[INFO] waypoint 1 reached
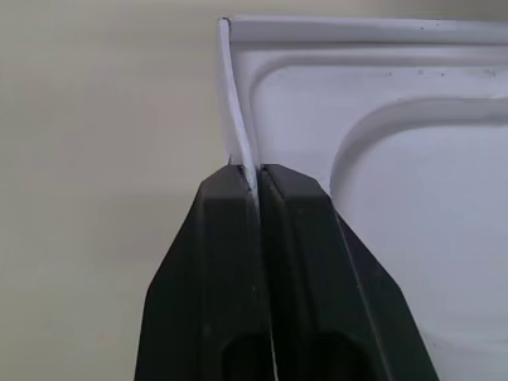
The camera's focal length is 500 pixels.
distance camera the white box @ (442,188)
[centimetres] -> 11.6 cm.
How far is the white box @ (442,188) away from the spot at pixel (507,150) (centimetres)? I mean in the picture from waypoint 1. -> Around 2.2 cm, point to point.
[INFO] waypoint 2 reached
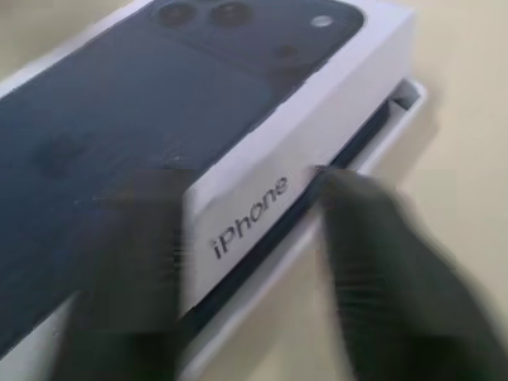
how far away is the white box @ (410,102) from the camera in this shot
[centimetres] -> Estimated at 16.9 cm.
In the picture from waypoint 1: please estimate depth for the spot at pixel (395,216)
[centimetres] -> Close to 11.1 cm.
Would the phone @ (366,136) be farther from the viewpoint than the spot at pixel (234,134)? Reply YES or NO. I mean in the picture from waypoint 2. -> YES
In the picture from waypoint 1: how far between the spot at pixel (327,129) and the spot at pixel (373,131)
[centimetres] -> That's roughly 1.2 cm.
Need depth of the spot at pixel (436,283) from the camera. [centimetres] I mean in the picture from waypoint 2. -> Close to 7.1 cm.
